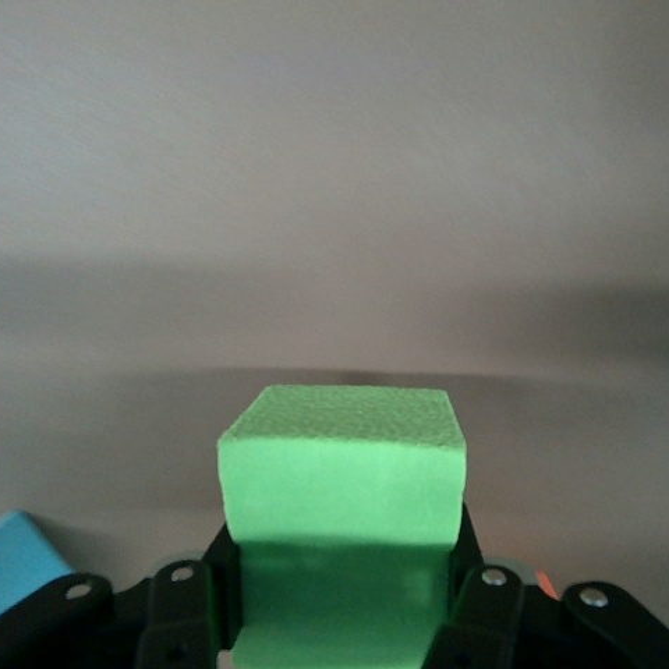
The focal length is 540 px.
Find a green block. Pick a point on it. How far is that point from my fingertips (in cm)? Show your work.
Where the fingertips would meet: pixel (352, 544), depth ~ 16.4 cm
Green block: pixel (343, 477), depth ~ 12.3 cm
Forward = object depth - fingertip depth = 12.3 - 16.4 = -4.1 cm
Right of the fingertips ~ 0.1 cm
Down from the fingertips ~ -3.1 cm
Total distance = sqrt(forward**2 + right**2 + down**2) = sqrt((-4.1)**2 + 0.1**2 + (-3.1)**2) = 5.1 cm
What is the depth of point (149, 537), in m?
0.247
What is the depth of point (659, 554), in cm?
25.8
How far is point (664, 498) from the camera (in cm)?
25.1
